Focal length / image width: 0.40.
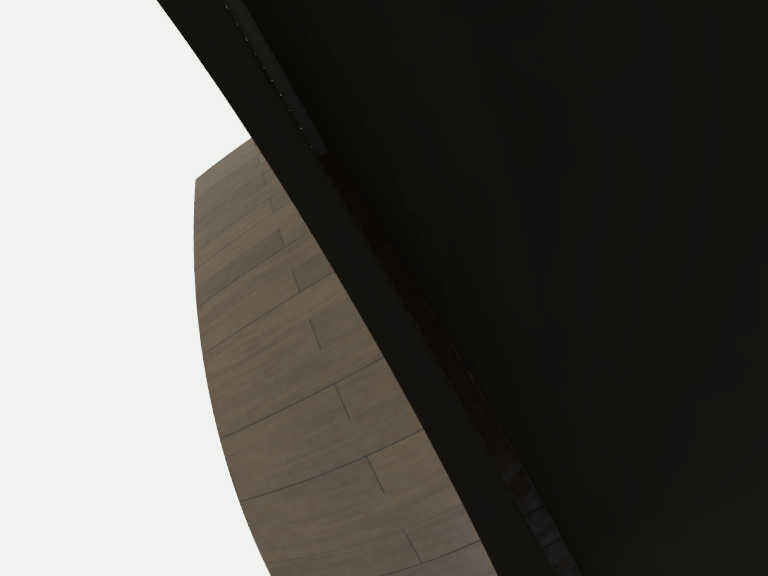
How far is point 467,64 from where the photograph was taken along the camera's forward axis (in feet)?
0.302

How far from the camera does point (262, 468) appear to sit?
3.144ft

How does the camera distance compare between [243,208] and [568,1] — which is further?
[243,208]

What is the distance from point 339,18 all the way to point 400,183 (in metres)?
0.203

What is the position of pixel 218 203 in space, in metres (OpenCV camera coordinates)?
(-1.089, -0.556, 1.765)

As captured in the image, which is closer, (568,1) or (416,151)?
(568,1)

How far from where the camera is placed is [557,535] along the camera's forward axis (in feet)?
1.996

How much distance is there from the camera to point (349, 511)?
32.32 inches

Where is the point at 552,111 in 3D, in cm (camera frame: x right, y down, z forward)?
(5.0, -5.2, 7.1)

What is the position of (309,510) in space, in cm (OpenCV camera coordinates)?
(-25.9, 77.4, 85.0)

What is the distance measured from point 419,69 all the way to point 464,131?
0.041m

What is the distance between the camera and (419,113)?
6.54 inches

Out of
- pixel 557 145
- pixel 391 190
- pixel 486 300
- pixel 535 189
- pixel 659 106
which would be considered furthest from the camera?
pixel 391 190

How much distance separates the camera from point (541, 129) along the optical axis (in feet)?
0.265

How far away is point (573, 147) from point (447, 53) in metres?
0.067

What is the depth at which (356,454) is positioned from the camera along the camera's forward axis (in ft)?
2.971

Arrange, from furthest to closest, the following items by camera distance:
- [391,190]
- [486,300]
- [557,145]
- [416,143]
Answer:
[391,190]
[486,300]
[416,143]
[557,145]

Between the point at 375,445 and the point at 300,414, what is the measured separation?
0.302 metres

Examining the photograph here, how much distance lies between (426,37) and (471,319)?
13.62 inches

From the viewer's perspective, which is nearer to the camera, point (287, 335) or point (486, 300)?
point (486, 300)

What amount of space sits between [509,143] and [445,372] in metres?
0.918

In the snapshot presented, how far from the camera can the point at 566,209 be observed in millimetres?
93

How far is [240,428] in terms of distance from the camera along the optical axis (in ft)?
3.456
